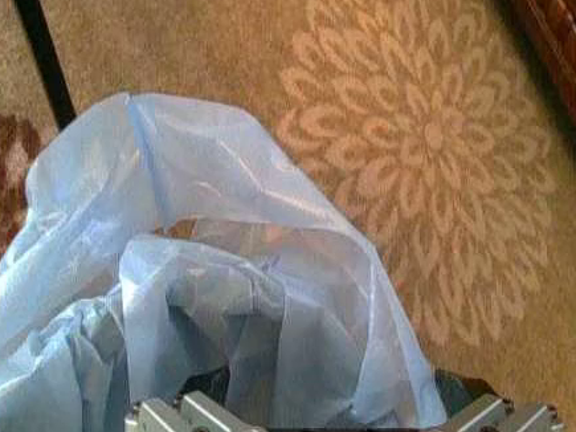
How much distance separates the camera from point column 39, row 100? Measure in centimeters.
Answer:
45.4 cm
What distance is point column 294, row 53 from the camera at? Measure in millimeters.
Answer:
570 mm
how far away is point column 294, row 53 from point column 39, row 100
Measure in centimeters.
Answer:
29.6 cm
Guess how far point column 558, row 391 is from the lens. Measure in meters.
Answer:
0.570 m
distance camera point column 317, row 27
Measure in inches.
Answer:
23.3 in
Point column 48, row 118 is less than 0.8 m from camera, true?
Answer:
Yes
